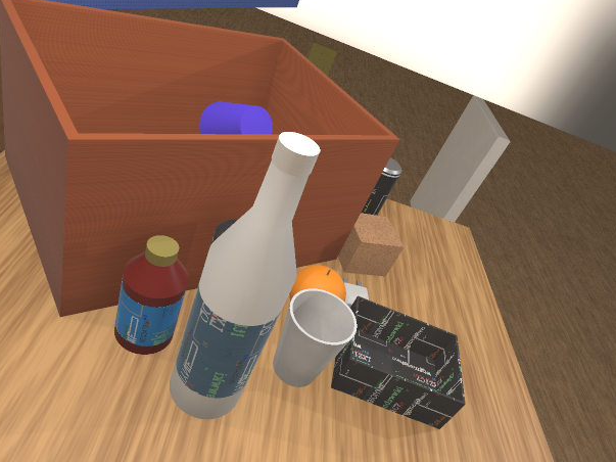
Tell which is farther away: the cup at (321, 323) or the box at (371, 246). Reply in plain English.
Looks like the box.
Of the spot at (116, 119) and the bottle at (242, 288), which one is farther from the camera? Reply in plain English.
I'd go with the spot at (116, 119).
Give me the depth of the spot at (22, 312). Use centimeters. No need to be exact. Reply in plain English.
The camera is 49 cm from the spot at (22, 312).
